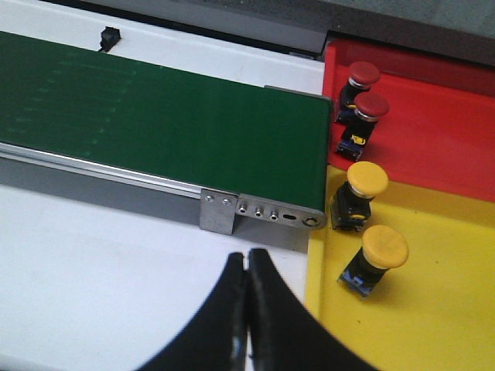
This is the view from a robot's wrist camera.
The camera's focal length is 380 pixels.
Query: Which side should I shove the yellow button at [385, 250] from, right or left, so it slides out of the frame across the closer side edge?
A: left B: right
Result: A
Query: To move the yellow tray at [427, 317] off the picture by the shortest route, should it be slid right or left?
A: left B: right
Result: B
